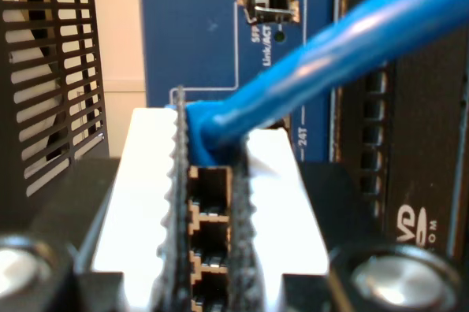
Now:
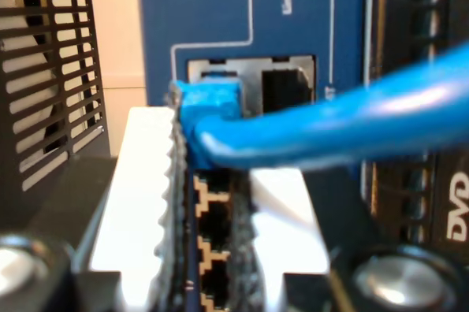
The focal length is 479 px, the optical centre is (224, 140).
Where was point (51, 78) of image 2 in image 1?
[55, 88]
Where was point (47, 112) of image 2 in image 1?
[51, 121]
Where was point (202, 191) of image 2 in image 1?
[194, 213]
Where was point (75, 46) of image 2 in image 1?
[78, 57]
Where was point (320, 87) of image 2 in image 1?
[294, 127]
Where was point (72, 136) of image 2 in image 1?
[74, 144]
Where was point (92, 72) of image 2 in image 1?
[94, 82]
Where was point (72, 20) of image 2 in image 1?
[76, 32]
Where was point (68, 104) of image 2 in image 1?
[71, 113]
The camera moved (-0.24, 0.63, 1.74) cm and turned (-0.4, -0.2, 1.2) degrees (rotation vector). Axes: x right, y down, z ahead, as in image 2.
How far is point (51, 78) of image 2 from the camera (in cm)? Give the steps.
Same point in image 1: (55, 88)
Lens distortion: small
Without the rotation = (55, 88) rotated by (0.4, 0.2, -1.2) degrees = (56, 88)
Shift in y = 88 - 78 = 10 px
Pixels from centre = 88 - 140 = -52 px
Depth = (focal length * move down - pixels from centre * move ahead) / shift = (479 * 0.63 - (-52) * 1.74) / 10 = (301.77 - (-90.48)) / 10 = 392.25 / 10 = 39.2 cm
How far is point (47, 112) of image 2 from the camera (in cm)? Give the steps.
Same point in image 1: (51, 121)
Lens distortion: small
Without the rotation = (51, 121) rotated by (0.4, 0.2, -1.2) degrees = (52, 121)
Shift in y = 121 - 112 = 9 px, too small to triangulate
Depth by eye ~ 38.8 cm
